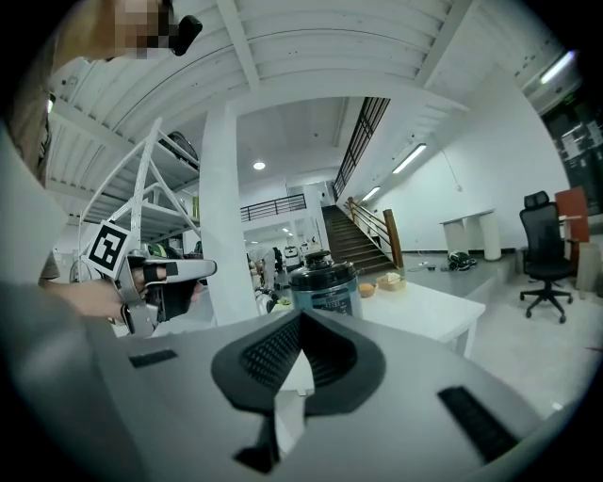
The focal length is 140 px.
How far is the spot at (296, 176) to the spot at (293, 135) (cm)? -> The distance is about 248 centimetres.
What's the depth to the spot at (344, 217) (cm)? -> Maybe 538 centimetres.
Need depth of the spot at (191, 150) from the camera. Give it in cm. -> Somewhere near 86 centimetres.
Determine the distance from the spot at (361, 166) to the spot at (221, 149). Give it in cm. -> Close to 354 centimetres.
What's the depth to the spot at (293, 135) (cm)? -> It's 528 centimetres away.
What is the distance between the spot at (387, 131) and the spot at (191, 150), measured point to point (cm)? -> It's about 294 centimetres.
